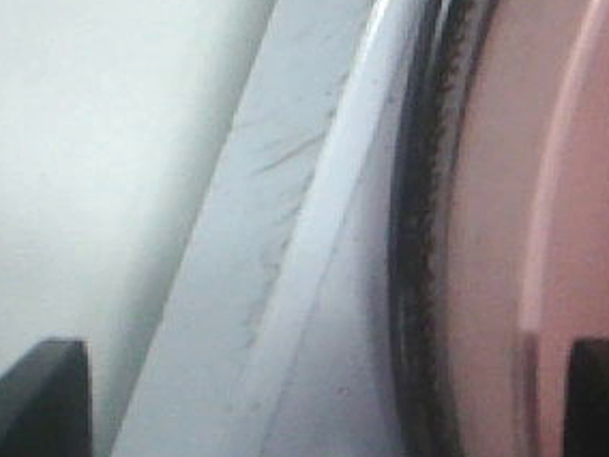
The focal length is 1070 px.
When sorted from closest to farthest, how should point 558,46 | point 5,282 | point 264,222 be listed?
point 558,46 → point 264,222 → point 5,282

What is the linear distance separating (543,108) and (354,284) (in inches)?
1.83

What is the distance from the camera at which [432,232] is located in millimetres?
157

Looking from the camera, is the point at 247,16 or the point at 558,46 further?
the point at 247,16

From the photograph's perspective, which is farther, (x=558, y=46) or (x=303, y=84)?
(x=303, y=84)

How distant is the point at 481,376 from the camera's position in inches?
5.82

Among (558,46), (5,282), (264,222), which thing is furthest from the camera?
(5,282)

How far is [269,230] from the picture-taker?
0.157 metres

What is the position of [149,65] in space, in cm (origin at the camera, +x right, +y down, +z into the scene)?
(-2.7, -2.8, 18.6)

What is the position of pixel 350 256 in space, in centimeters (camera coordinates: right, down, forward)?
(0.7, 0.4, 16.4)

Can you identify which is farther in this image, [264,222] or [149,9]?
[149,9]

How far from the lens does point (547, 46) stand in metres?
0.135

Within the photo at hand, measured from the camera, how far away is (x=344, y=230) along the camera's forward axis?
16.0 centimetres

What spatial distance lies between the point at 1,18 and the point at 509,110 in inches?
3.26

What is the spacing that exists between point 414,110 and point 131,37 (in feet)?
0.180

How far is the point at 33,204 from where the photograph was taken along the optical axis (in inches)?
7.13

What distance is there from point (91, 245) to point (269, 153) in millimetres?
43

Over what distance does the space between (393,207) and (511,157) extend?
0.092 ft

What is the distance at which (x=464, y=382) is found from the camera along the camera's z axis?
6.05 inches

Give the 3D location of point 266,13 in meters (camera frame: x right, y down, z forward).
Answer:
(-0.007, -0.040, 0.196)

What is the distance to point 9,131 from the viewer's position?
0.176 m

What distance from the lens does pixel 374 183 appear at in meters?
0.163

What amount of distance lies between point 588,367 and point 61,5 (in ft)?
0.347
